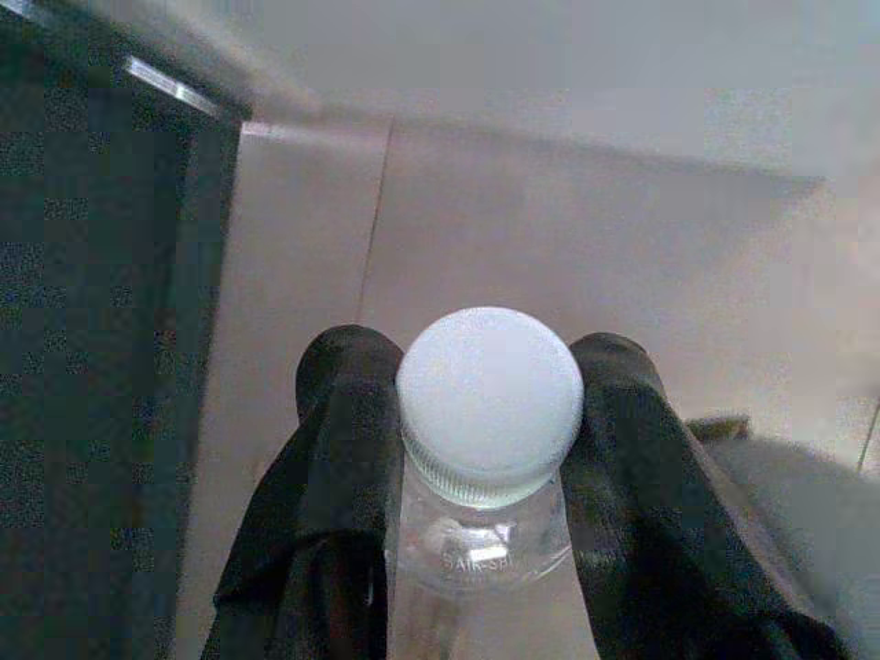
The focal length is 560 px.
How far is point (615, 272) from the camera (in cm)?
61.6
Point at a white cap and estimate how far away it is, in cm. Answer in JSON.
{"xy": [490, 385], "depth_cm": 8.2}
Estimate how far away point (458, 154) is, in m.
0.65
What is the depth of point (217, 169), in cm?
69.3
